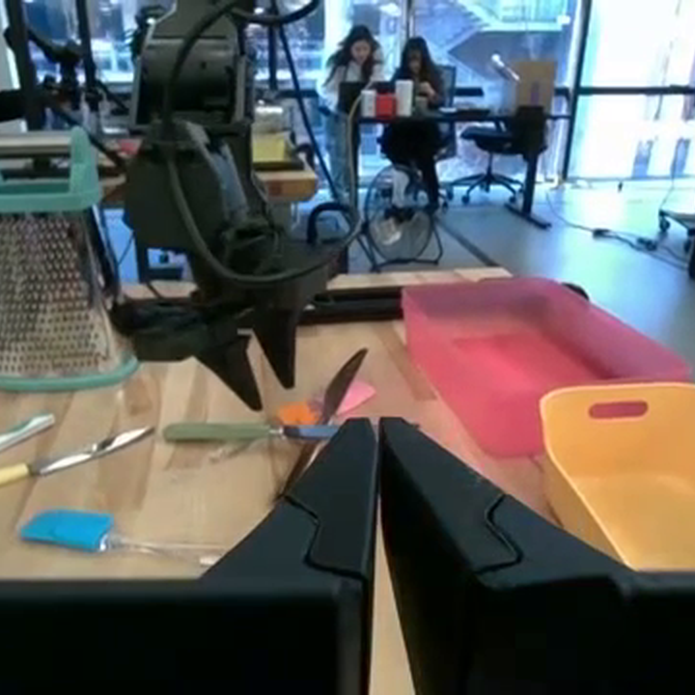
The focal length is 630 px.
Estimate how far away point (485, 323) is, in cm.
73.7
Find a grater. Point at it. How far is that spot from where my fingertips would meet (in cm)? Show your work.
Where the fingertips would meet: pixel (386, 451), depth ≈ 10.9 cm
Grater: pixel (56, 350), depth ≈ 62.7 cm
Forward = object depth - fingertip depth = 62.7 - 10.9 = 51.8 cm
Right of the fingertips ≈ -27.9 cm
Down from the fingertips ≈ -1.2 cm
Total distance = √(forward² + right² + down²) = √(51.8² + (-27.9)² + (-1.2)²) = 58.8 cm
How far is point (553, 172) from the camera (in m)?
4.889
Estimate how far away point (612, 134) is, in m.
4.709
